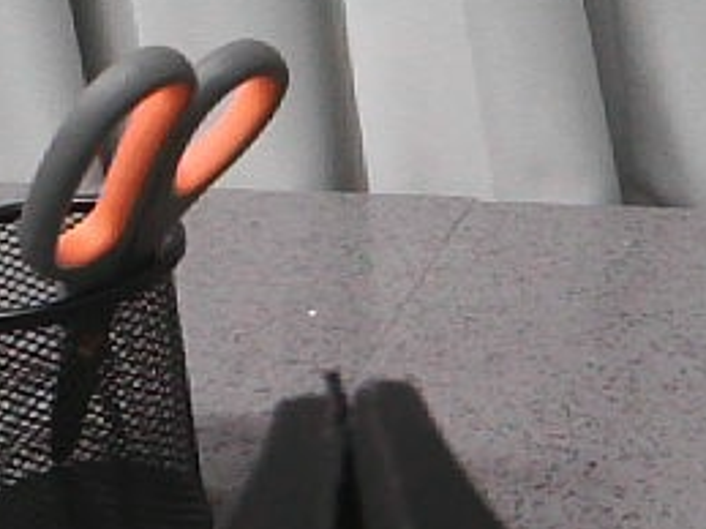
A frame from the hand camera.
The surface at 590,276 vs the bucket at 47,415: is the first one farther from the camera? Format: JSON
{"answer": true}
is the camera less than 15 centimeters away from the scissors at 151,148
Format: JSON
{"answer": false}
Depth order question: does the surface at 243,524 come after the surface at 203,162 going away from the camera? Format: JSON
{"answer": false}
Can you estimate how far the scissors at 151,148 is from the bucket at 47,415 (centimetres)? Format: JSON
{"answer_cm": 8.7}
